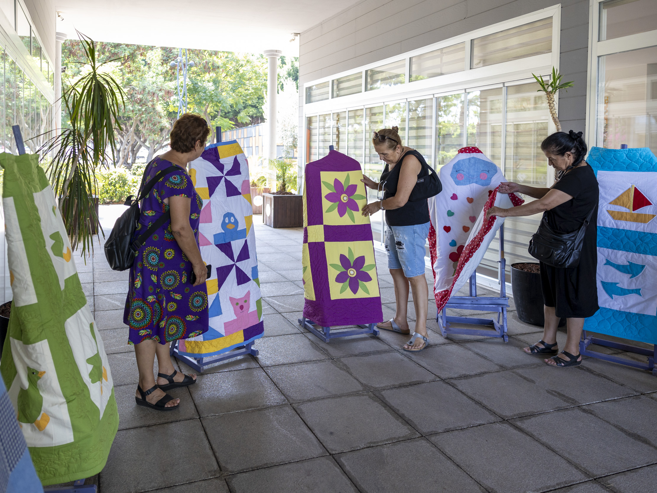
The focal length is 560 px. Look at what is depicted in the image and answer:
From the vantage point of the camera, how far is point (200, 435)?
2.52 m

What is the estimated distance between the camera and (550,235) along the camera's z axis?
3354mm

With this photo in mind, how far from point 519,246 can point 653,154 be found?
170cm

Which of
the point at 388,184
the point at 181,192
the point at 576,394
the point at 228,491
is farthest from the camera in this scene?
the point at 388,184

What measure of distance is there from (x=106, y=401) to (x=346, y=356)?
186 cm

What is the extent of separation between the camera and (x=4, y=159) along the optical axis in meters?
1.67

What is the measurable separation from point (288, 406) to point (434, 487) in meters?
0.94

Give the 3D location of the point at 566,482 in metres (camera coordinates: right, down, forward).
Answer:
(0.93, 0.92, 2.18)

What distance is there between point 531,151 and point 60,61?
9377 millimetres

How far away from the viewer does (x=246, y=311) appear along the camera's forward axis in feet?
11.3

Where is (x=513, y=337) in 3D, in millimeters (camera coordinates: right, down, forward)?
(1347, 660, 4057)

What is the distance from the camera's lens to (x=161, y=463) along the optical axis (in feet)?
7.44

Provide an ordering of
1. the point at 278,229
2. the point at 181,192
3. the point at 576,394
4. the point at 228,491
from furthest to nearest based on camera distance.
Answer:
1. the point at 278,229
2. the point at 576,394
3. the point at 181,192
4. the point at 228,491

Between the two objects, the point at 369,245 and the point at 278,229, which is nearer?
the point at 369,245

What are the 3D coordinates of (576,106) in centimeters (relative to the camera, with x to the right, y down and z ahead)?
(198, -112, 445)

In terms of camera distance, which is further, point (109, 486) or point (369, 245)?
point (369, 245)

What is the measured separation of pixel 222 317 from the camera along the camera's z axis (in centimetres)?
335

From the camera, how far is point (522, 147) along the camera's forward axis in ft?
16.7

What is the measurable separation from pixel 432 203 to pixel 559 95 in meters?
1.47

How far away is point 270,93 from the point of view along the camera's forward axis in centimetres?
1202

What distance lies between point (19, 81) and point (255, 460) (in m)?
3.61

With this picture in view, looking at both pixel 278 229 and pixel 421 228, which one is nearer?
pixel 421 228

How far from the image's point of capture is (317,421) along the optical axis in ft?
8.77
